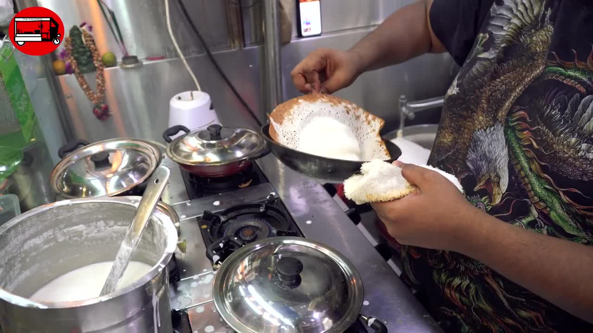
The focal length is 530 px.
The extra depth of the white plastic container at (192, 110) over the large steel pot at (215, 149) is 170 mm.
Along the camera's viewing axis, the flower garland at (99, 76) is 1358 mm out.
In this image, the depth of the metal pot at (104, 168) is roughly 1028 mm.
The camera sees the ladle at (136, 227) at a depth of 702 mm.
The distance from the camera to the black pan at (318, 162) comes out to 854 mm.
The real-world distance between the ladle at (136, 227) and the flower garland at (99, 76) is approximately 782 mm.
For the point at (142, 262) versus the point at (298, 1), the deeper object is the point at (298, 1).
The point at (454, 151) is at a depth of 965 mm.
